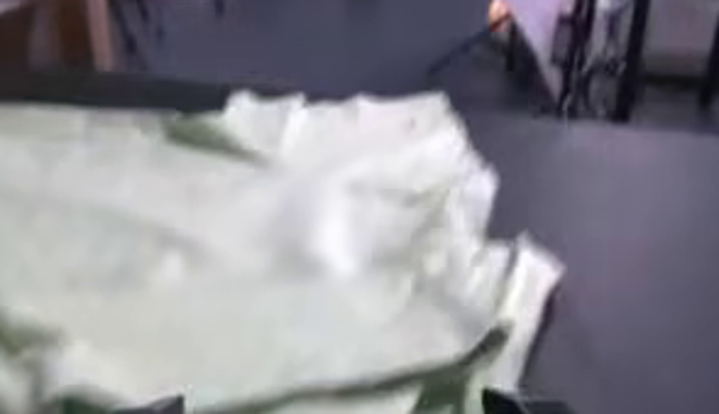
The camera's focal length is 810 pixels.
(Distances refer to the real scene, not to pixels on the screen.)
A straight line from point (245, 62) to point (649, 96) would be 6 ft long.
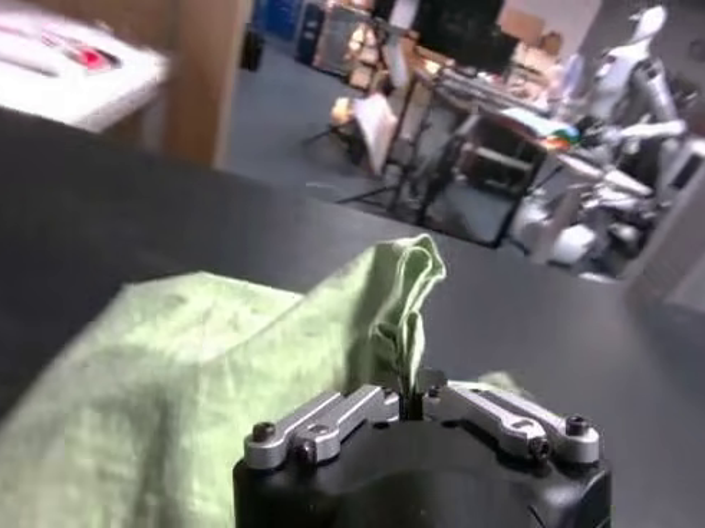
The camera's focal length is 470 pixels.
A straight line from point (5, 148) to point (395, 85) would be 12 ft long.
